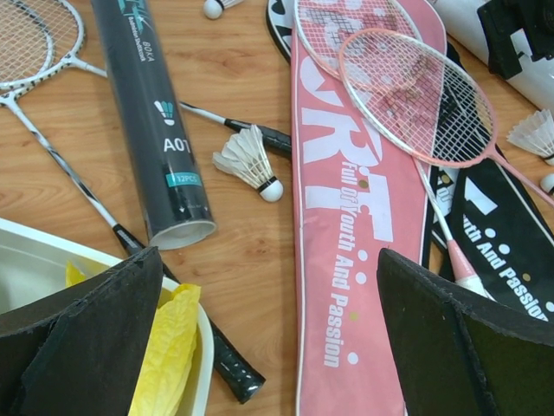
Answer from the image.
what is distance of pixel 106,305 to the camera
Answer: ~0.10 m
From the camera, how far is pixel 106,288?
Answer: ~0.10 m
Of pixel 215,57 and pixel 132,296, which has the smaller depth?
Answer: pixel 132,296
